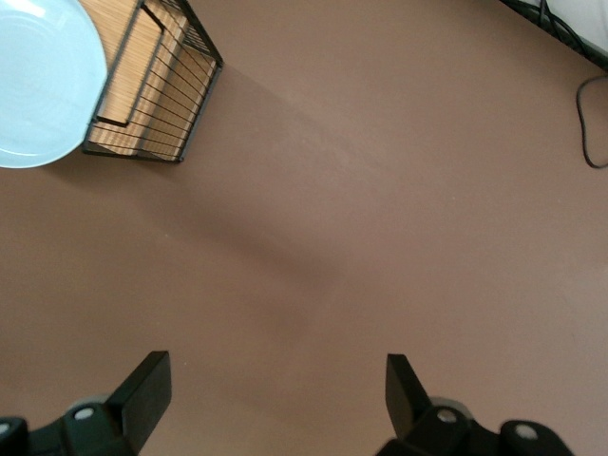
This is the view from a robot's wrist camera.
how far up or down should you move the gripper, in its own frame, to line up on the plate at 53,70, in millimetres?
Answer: 191 millimetres up
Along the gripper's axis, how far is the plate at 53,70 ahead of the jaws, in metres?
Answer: approx. 0.215 metres
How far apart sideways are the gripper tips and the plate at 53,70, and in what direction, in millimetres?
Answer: 233 millimetres left
